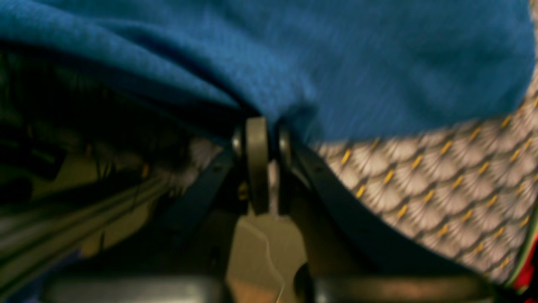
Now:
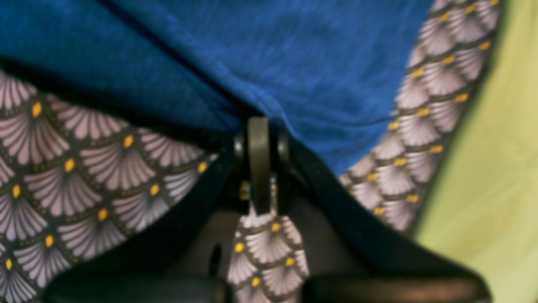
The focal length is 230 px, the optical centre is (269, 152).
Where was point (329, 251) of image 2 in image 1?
on the gripper
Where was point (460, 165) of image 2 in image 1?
out of view
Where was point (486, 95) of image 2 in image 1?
out of view
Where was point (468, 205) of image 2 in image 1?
out of view
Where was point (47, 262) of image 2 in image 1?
hidden
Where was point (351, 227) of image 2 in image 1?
on the gripper
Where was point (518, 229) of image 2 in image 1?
out of view
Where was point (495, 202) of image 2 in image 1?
out of view
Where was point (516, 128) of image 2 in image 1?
out of view
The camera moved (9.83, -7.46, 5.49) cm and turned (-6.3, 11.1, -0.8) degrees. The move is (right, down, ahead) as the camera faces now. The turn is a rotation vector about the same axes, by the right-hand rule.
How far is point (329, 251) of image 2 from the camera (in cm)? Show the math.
Same point in image 1: it moves with the camera, so can't triangulate
Depth by eye ≈ 6.6 cm
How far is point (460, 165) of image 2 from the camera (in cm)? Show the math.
Same point in image 1: out of view, so can't triangulate
Depth by eye ≈ 18.4 cm
